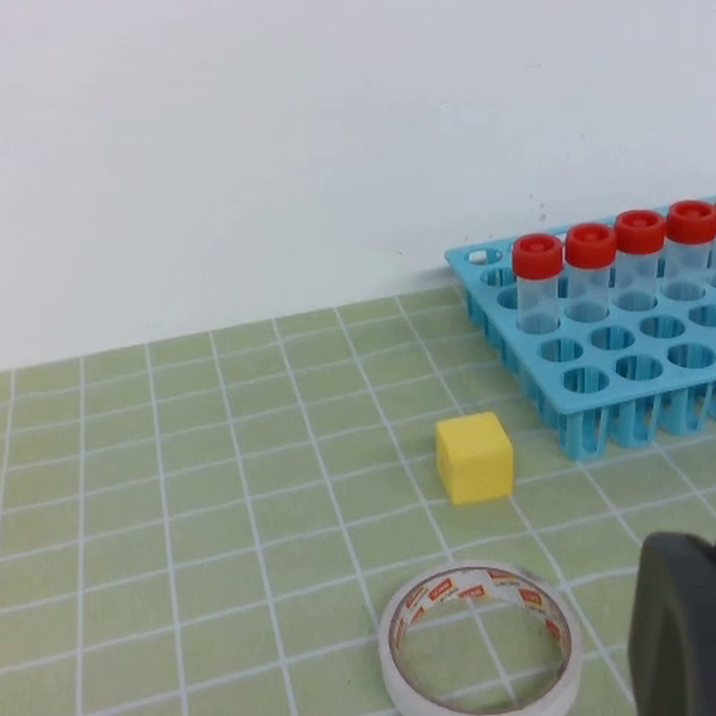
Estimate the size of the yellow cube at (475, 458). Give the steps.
Real size: about 4.9 cm
Opposite edges: (467, 417), (483, 499)
Size in the image = sqrt((483 - 467)^2 + (499 - 417)^2) = 84 px
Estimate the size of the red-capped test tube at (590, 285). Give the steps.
Real size: about 6.3 cm
Opposite edges: (590, 224), (590, 321)
Size in the image = 321 - 224 = 97 px
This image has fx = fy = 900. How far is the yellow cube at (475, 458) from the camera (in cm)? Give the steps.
Depth = focal length * real size / size in the image = 900 * 4.9 / 84 = 52.5 cm
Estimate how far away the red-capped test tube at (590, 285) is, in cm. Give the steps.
Depth = focal length * real size / size in the image = 900 * 6.3 / 97 = 58.5 cm
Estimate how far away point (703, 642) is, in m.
0.085
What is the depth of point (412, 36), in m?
0.613
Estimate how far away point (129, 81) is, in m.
0.599
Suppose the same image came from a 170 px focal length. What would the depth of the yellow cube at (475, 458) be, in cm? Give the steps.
Depth = focal length * real size / size in the image = 170 * 4.9 / 84 = 9.9 cm
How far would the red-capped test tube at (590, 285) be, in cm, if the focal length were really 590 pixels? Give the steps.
Depth = focal length * real size / size in the image = 590 * 6.3 / 97 = 38.3 cm
